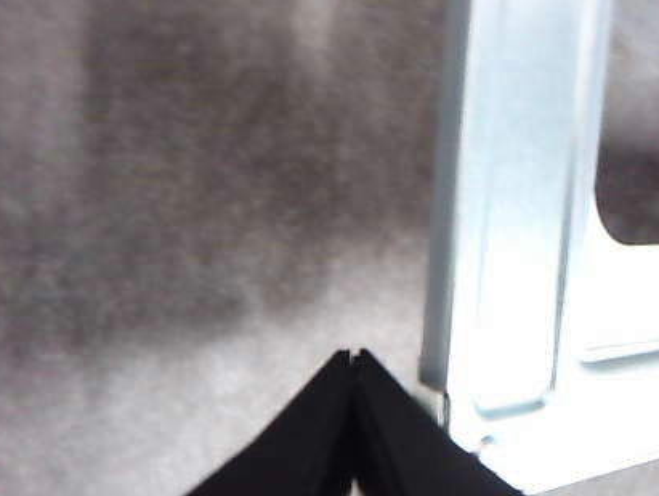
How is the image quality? The image is rather blurry, and parts of the bright area at the lower right are overexposed.
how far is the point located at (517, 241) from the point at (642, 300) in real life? Approximately 3.6 centimeters.
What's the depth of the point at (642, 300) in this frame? Approximately 13.1 centimeters.
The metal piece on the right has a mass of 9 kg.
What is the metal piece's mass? 9 kg
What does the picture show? A shiny, pale metal frame or panel with a cutout lies at the right over a mottled grey-brown surface, with the dark tips of a gripper at the bottom.
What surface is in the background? A mottled grey-brown surface
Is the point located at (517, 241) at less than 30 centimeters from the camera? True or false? True.
